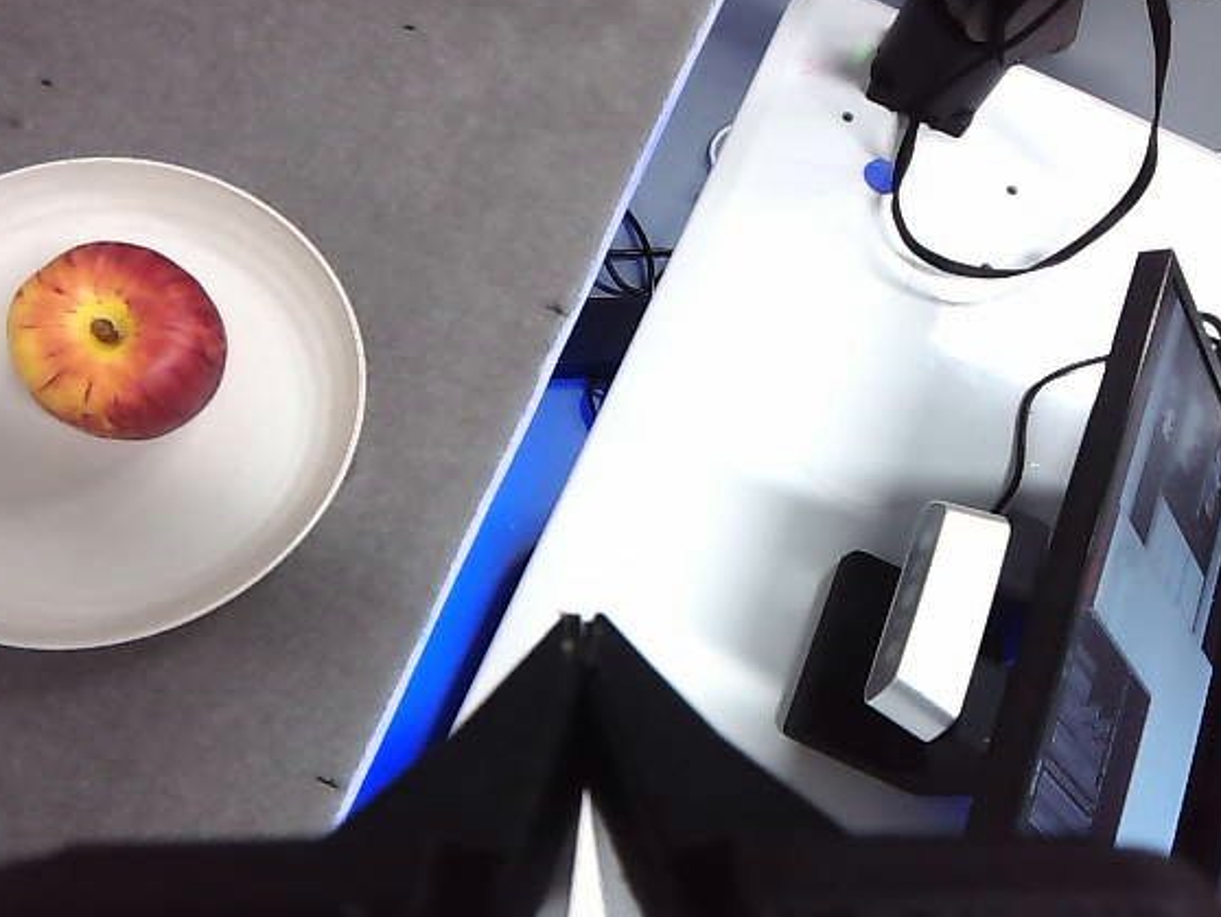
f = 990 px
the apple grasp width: 7 cm
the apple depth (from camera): 36 cm
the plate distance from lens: 38 cm
